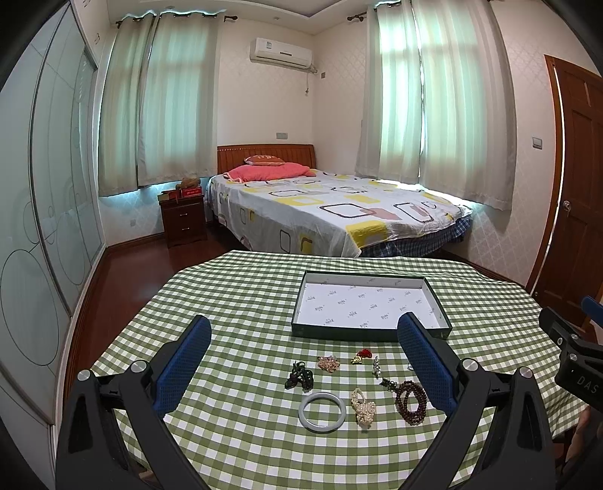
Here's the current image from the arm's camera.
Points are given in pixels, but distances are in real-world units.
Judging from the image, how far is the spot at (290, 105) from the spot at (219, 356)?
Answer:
roughly 124.0 inches
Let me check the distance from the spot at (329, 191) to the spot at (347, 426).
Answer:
roughly 58.0 inches
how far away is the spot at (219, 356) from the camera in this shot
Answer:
roughly 14.7 inches
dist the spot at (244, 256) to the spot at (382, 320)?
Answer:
roughly 20.9 inches
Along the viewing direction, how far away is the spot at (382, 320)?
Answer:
roughly 18.6 inches
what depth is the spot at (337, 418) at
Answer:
roughly 10.7 inches
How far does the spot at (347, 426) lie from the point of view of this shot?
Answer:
roughly 10.1 inches
